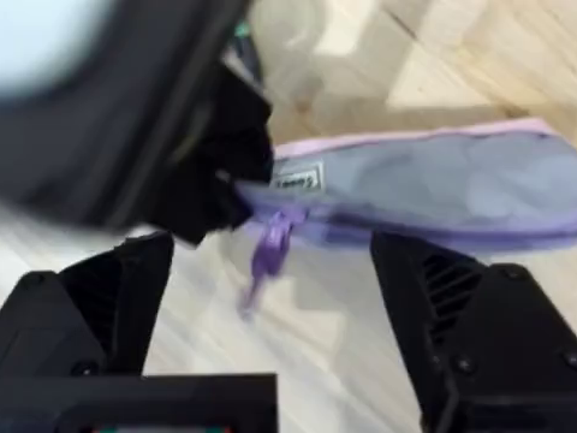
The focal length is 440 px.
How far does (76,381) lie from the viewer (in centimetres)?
9.7

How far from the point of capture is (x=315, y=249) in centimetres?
34.1

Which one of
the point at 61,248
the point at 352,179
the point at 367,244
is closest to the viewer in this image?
the point at 367,244

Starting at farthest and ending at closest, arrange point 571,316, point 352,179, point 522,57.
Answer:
point 571,316 → point 522,57 → point 352,179

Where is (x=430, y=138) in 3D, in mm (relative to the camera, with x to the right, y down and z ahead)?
(85, -47, 268)

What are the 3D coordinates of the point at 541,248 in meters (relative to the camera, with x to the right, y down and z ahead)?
(0.131, 0.016, 0.234)

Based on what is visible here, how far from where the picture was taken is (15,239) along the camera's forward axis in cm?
37.5

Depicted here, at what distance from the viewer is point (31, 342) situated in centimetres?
11.4

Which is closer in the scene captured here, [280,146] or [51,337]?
[51,337]

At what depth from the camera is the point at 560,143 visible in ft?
0.83

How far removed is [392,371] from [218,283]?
15.6 centimetres

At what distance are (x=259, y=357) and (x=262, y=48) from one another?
0.24 meters

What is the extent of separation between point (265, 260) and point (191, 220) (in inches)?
2.07

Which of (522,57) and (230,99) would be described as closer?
(230,99)

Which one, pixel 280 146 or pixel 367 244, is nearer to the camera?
pixel 367 244

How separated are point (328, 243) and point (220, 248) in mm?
136

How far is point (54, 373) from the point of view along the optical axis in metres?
0.11

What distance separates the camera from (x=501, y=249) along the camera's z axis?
23.7 centimetres

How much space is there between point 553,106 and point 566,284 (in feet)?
0.41

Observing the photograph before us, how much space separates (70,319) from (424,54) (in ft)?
0.89

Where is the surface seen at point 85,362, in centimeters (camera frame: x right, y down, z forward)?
(-5.1, 3.7, 11.0)

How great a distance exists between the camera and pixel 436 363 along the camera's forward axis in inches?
4.54

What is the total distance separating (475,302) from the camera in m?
0.13
